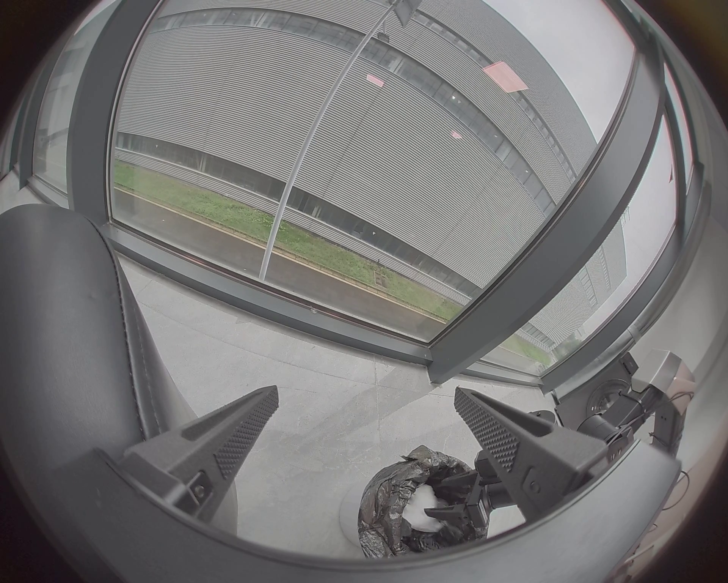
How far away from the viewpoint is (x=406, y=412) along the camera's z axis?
0.508 metres

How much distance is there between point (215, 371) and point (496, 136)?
0.800 metres

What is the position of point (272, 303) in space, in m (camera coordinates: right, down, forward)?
(-0.247, 0.025, 0.497)

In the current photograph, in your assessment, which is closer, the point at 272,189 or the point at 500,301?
the point at 272,189

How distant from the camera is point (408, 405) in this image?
52.5 cm

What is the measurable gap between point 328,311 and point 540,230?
2.290 ft

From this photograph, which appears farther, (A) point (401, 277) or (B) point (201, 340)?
(A) point (401, 277)

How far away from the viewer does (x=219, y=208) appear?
382mm

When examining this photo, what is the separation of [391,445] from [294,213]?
61.4cm

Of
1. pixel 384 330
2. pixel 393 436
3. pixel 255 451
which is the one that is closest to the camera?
pixel 255 451

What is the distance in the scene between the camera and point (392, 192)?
0.407m

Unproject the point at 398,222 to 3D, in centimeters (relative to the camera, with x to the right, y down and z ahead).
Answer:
(8.2, -17.1, 45.8)

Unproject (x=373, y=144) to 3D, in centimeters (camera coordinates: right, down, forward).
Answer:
(1.9, -30.2, 34.0)

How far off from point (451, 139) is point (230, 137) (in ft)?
1.512

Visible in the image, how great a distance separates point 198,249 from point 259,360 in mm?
346

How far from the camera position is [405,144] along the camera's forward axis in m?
0.340

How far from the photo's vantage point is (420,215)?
44.5 centimetres

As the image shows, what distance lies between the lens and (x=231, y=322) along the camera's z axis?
43.1 cm

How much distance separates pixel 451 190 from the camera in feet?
1.321

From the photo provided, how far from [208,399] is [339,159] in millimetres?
553

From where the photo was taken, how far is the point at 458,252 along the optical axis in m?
0.512

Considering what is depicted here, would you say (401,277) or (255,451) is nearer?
(255,451)

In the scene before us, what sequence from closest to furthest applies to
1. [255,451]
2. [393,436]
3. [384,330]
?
1. [255,451]
2. [393,436]
3. [384,330]
